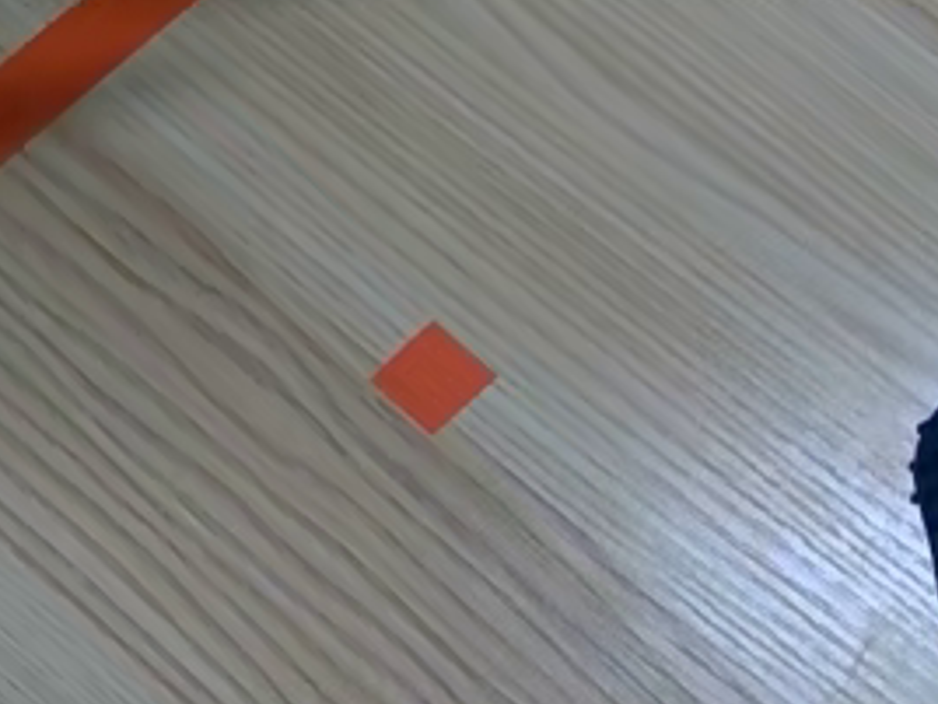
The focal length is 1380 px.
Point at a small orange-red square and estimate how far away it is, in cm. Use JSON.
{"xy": [428, 380], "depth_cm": 30.5}
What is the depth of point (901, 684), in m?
0.292
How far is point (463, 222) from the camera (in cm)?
31.9
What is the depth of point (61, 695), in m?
0.273
